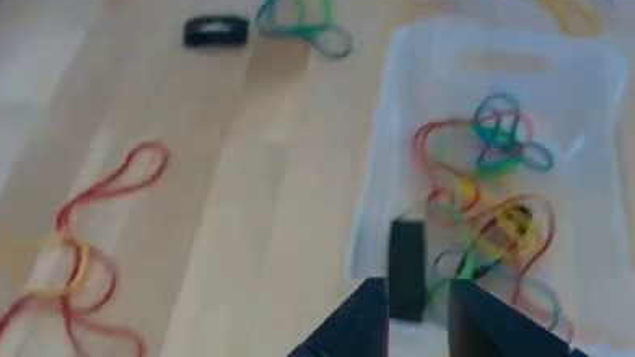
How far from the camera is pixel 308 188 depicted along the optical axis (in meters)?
0.357

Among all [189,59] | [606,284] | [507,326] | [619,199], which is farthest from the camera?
[189,59]

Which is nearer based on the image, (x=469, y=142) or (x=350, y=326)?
(x=350, y=326)

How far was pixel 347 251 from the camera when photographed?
1.070 feet

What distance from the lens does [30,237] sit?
0.346 meters

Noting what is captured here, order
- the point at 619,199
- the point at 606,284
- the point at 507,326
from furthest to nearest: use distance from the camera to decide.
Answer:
the point at 619,199, the point at 606,284, the point at 507,326

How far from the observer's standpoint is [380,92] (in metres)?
0.405

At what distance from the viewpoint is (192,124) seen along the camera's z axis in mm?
395

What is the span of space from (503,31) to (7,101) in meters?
0.396

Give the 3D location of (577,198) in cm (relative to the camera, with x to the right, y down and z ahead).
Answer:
(17.3, 1.3, 33.9)

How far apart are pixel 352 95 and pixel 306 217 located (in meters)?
0.113

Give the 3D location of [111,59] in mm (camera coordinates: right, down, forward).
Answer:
(-164, -94, 440)

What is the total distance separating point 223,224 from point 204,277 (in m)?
0.039

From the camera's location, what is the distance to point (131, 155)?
1.248 feet

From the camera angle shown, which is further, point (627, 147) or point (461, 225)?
point (627, 147)

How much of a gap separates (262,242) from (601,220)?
219mm

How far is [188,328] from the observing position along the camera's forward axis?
0.303 m

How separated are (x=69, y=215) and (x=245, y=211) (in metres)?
0.115

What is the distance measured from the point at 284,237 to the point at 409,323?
9.6 centimetres

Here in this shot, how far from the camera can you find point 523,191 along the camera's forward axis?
0.344 m

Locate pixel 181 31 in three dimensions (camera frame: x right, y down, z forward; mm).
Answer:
(-112, -122, 457)

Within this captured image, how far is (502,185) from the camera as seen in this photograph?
0.347 m
